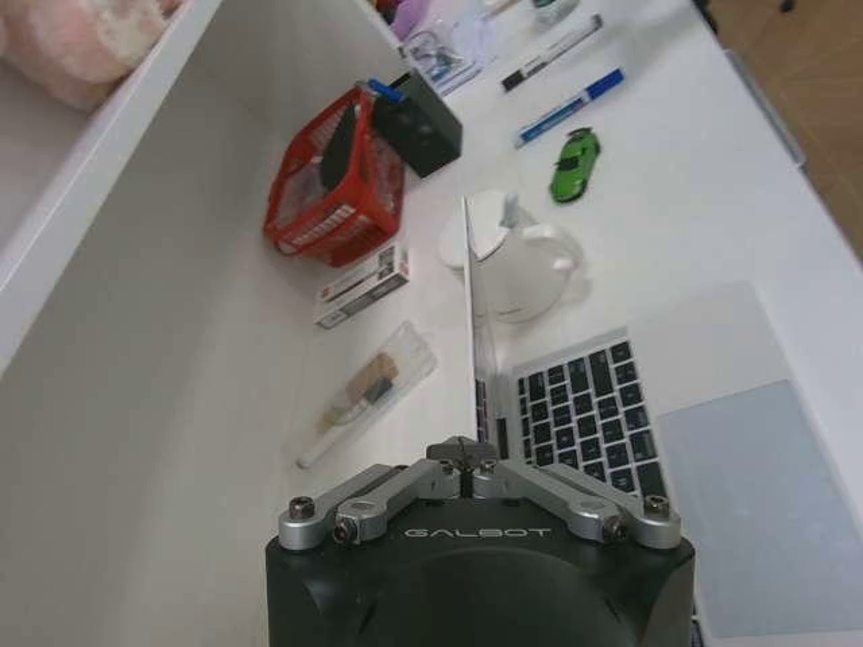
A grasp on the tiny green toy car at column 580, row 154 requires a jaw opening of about 3.7cm.
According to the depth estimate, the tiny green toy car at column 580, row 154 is 54.5cm from the camera.
